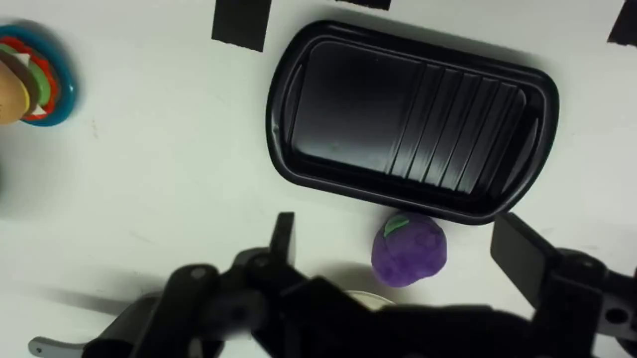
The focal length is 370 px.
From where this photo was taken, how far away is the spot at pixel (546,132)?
32.8 cm

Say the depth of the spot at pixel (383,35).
31.5 cm

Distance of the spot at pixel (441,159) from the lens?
36.8 cm

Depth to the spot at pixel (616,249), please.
39.4 cm

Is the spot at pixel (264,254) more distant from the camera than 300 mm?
no

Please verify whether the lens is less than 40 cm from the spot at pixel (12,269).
no

